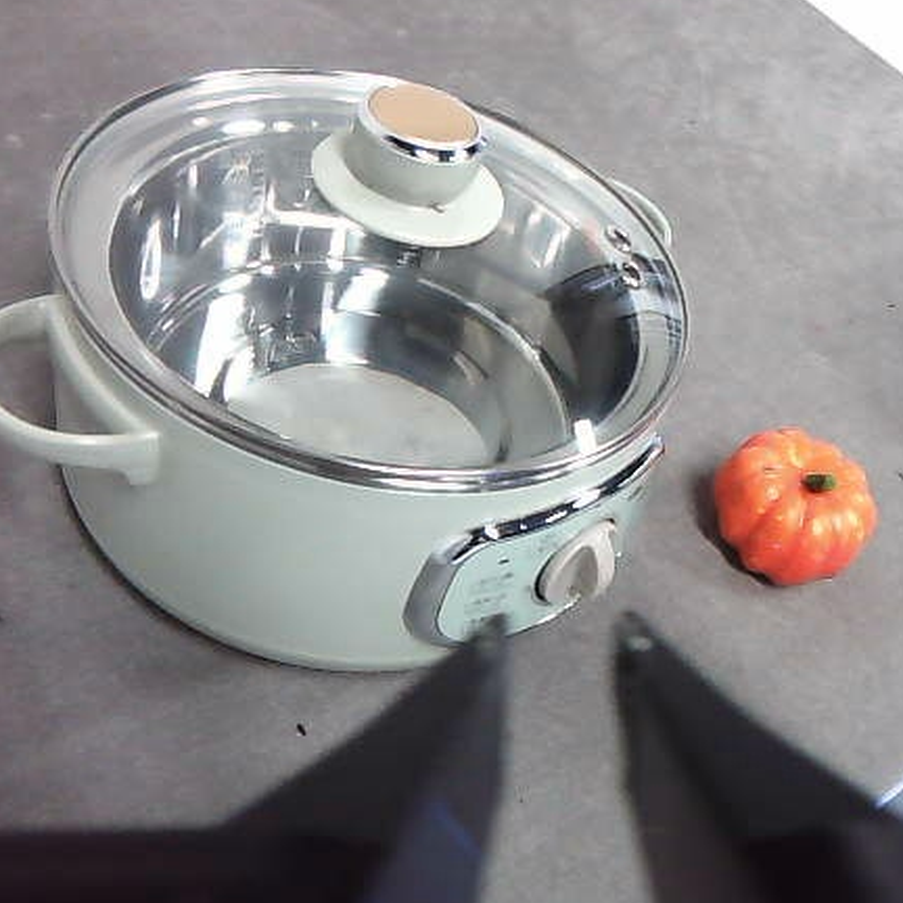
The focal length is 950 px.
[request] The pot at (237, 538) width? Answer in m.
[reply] about 0.236 m
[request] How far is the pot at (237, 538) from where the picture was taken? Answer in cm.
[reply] about 31.7 cm
